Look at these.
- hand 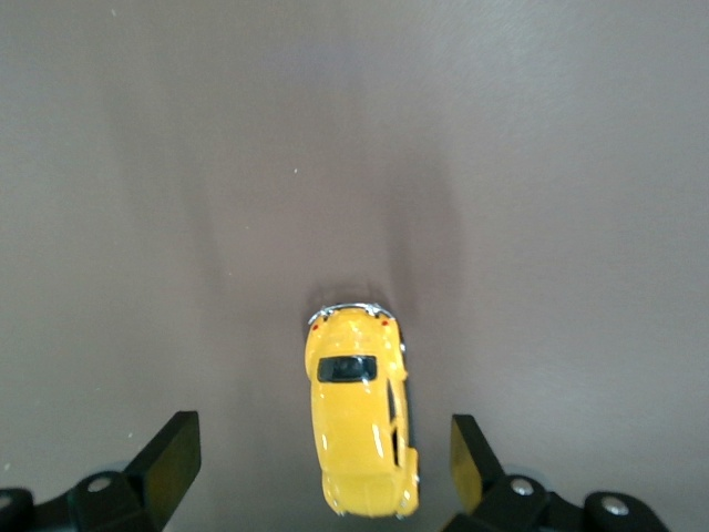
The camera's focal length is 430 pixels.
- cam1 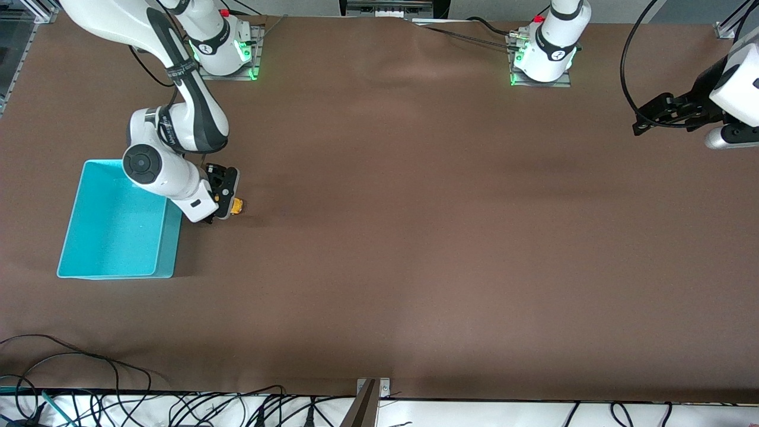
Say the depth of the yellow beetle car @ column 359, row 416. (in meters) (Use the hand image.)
0.179
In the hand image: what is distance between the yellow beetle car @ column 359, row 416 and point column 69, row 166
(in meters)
0.194
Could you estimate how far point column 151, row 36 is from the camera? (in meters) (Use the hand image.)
0.203
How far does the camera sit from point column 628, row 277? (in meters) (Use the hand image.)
0.187
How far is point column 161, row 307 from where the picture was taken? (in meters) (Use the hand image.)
0.227
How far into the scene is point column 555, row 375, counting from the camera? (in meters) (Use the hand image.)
0.200
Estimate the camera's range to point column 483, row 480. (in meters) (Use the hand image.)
0.113
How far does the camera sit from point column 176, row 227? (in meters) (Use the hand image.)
0.217
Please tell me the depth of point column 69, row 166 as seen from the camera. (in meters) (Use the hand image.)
0.221
